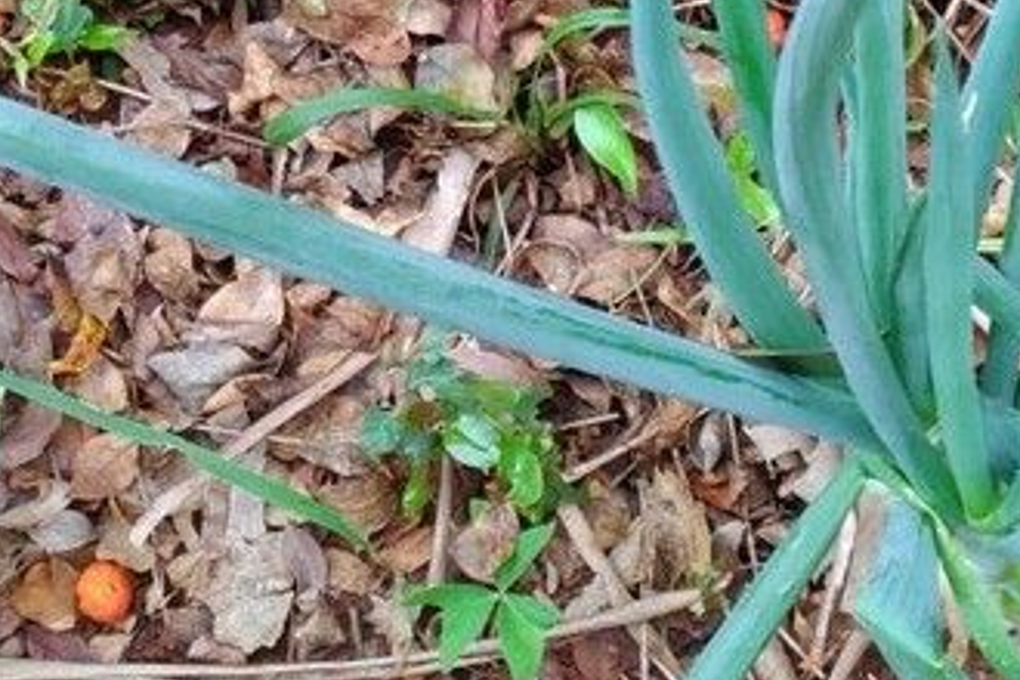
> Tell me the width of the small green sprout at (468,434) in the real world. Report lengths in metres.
0.039 meters
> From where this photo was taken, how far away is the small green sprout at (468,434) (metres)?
0.606 meters
